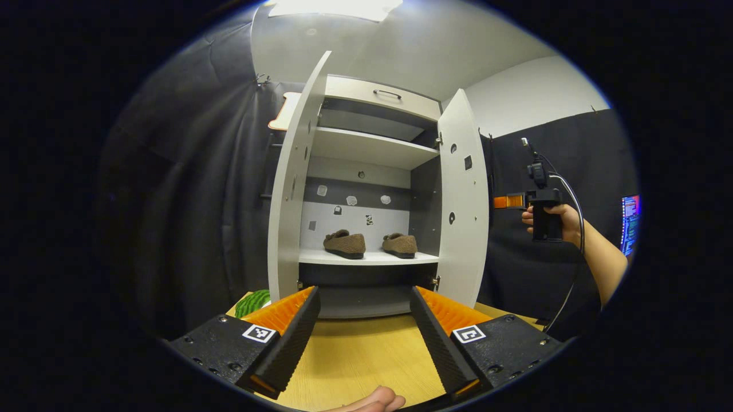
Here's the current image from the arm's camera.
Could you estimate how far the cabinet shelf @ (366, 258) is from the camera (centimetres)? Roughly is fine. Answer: 54 centimetres
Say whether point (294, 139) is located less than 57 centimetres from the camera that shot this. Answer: yes
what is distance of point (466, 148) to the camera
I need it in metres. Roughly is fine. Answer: 0.44 metres
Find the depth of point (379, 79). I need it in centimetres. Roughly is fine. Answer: 153 centimetres
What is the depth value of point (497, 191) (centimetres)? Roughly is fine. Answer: 91 centimetres
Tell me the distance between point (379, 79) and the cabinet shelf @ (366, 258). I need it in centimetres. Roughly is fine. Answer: 204 centimetres
